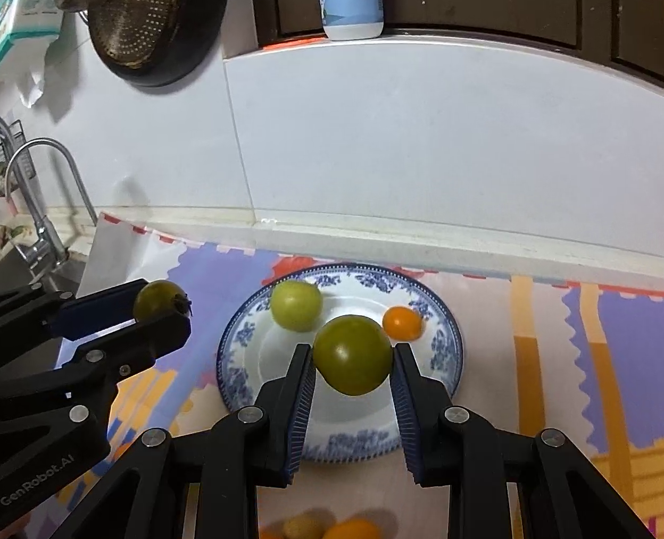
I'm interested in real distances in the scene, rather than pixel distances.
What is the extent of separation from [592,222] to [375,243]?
245 millimetres

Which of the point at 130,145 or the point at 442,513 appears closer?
the point at 442,513

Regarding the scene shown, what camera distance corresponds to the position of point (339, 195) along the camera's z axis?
1.145ft

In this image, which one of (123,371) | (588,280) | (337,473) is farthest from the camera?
(588,280)

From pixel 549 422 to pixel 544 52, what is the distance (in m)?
0.323

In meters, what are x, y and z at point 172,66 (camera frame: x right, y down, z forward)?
(-0.177, -0.219, 0.275)

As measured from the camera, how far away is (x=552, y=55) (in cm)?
19.6

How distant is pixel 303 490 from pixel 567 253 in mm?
342

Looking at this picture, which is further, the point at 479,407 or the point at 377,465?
the point at 479,407

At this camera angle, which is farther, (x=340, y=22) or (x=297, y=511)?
(x=340, y=22)

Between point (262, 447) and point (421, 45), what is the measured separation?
294 mm

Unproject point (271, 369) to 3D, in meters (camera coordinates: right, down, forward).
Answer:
(-0.054, 0.089, 0.279)

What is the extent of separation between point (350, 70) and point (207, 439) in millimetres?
295

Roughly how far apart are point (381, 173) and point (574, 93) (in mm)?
209

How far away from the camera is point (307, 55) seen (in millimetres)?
258

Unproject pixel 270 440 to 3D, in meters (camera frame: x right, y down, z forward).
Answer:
(-0.016, 0.043, 0.073)

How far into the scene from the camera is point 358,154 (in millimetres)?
311

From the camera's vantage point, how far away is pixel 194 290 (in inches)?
14.87

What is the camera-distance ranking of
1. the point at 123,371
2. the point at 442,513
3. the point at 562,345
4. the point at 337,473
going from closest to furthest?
the point at 123,371 → the point at 442,513 → the point at 337,473 → the point at 562,345

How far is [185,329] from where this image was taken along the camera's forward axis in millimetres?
133

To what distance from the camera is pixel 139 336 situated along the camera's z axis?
111 mm

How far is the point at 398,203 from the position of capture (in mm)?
332

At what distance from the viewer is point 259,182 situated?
0.369m
